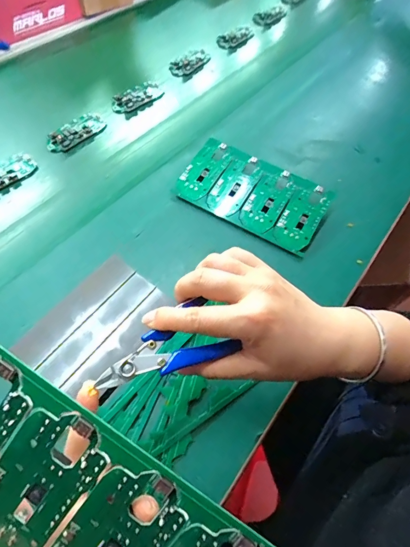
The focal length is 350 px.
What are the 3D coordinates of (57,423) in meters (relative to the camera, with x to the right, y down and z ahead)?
(-0.074, 0.075, 0.177)

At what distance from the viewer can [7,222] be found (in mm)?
424

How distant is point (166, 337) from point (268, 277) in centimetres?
8.6

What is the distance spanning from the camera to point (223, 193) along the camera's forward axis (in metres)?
0.46

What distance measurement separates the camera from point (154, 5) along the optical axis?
0.76 meters

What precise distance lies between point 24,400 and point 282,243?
336 millimetres

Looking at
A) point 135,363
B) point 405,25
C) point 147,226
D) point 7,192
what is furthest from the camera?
point 405,25

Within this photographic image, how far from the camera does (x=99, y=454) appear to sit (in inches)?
6.95

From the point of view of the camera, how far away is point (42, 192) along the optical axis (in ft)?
1.50

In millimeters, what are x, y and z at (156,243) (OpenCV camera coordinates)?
(-58, -37, 422)

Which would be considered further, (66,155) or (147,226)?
(66,155)

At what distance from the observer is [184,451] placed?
1.020 ft

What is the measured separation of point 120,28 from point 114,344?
2.352ft

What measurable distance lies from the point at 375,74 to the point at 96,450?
786 millimetres

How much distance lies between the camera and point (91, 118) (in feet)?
1.77

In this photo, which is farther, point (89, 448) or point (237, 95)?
point (237, 95)

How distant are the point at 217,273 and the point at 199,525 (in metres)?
0.14

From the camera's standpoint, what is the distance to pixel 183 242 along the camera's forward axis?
43.3 cm

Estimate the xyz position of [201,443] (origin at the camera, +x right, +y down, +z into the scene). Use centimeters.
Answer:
(-0.3, 15.2, 31.7)

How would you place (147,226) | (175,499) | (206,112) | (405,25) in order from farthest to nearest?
(405,25) → (206,112) → (147,226) → (175,499)

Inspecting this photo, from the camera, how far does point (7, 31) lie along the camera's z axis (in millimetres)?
618

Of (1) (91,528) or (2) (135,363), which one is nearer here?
(1) (91,528)

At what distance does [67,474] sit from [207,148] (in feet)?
1.39
